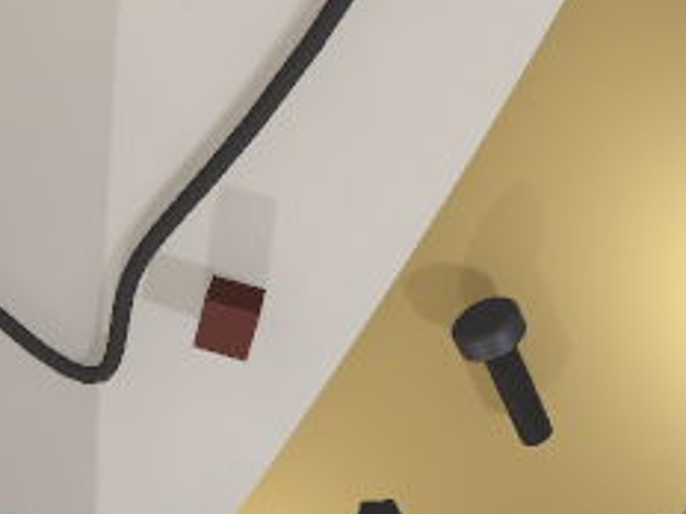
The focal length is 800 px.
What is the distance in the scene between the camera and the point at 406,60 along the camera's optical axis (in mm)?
222

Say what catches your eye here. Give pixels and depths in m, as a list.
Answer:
- block [229,317]: 0.235 m
- bolt [495,341]: 0.234 m

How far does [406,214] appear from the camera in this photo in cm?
24.0

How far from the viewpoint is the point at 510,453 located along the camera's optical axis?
27.8 cm

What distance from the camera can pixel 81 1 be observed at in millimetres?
214

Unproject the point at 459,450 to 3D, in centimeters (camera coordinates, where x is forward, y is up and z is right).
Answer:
(27.8, -6.7, 4.3)

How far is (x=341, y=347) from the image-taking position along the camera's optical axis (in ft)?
0.849

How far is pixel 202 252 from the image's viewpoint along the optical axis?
0.807 feet

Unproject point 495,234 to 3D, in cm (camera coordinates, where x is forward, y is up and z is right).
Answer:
(24.6, 0.7, 4.7)

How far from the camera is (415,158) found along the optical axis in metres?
0.234

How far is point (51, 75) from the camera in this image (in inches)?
8.77
